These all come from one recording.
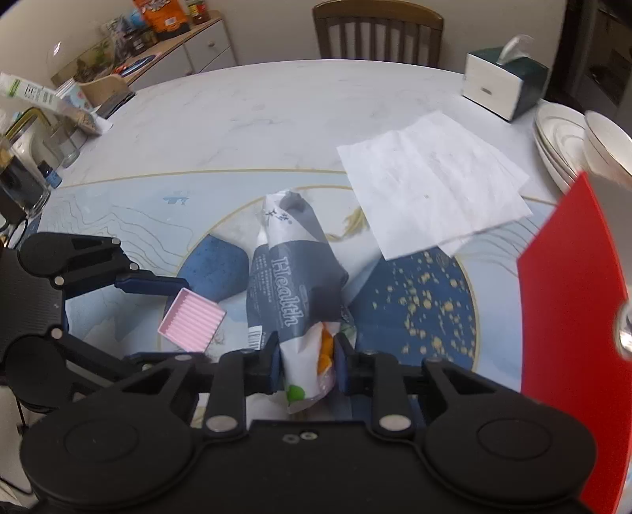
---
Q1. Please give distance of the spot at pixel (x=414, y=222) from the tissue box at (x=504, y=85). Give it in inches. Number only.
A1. 10.1

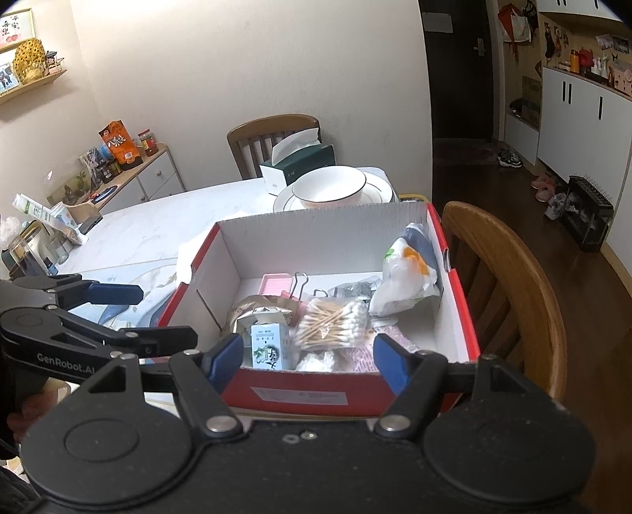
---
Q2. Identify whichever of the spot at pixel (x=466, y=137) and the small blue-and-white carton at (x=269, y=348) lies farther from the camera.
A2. spot at pixel (x=466, y=137)

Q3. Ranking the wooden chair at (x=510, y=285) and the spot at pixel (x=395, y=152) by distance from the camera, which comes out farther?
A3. spot at pixel (x=395, y=152)

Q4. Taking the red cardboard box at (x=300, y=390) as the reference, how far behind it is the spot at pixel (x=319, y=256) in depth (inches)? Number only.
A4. 7.0

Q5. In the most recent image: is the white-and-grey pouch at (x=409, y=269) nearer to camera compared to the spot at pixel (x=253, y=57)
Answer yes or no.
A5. Yes

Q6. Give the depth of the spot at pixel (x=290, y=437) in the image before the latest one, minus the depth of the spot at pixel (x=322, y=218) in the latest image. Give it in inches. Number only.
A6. -12.0

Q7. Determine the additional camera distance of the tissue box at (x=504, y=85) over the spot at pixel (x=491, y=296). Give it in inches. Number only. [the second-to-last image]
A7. 2.5

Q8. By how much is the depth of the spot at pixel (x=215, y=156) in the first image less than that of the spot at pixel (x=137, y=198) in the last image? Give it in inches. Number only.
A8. 30.9

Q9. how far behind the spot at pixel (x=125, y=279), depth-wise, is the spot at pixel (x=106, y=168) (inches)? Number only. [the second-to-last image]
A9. 6.9

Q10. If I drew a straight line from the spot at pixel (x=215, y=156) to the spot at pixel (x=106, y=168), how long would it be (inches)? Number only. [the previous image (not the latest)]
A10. 8.3

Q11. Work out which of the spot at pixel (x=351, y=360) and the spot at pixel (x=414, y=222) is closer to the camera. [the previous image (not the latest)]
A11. spot at pixel (x=351, y=360)

